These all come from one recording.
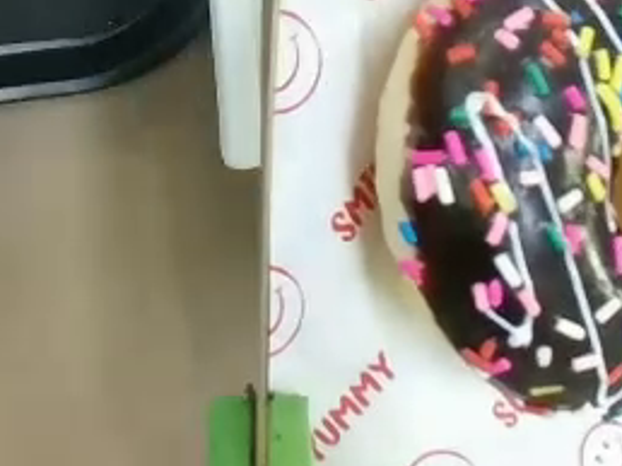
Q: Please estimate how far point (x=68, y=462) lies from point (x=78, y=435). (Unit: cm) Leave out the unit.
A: 1.1
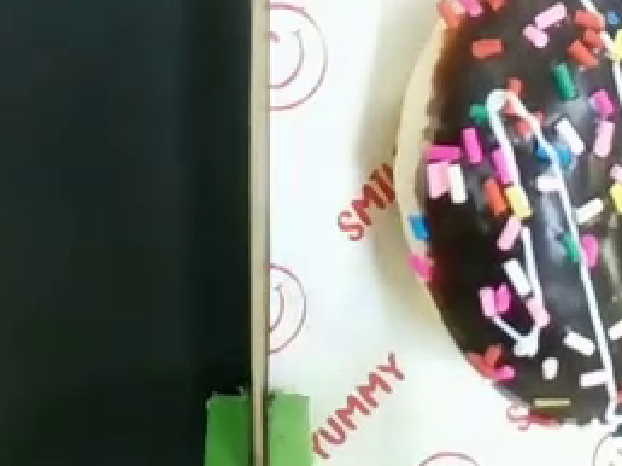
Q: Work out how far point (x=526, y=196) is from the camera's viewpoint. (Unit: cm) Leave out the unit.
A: 12.7
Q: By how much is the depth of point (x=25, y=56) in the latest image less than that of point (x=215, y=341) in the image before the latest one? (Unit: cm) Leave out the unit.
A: 16.5
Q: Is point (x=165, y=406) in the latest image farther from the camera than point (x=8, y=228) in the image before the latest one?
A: nope
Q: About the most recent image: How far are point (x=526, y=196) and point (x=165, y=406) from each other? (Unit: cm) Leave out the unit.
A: 7.7
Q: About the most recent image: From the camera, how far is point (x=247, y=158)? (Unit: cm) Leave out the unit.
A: 15.0
